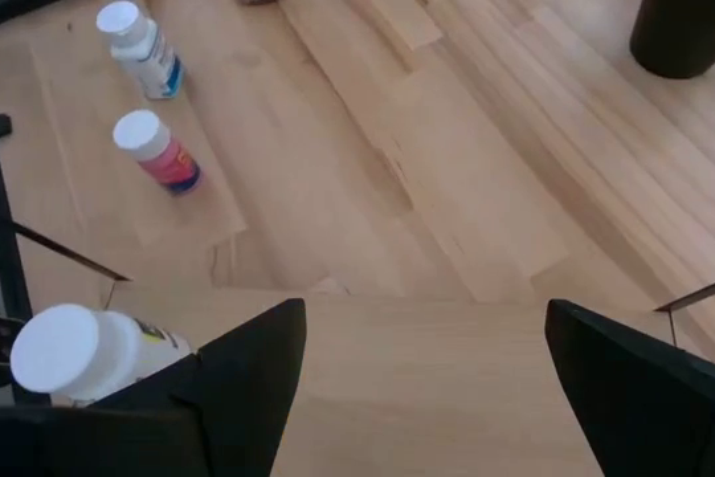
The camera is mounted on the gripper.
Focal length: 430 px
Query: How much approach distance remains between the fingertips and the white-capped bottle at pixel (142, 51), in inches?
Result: 13.4 in.
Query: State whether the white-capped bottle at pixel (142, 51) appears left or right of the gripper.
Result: Left.
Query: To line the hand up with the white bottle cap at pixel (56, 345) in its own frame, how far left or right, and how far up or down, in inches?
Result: Left: 6.9 in; down: 2.6 in.
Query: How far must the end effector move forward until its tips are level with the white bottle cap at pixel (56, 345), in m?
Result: 0.084 m.
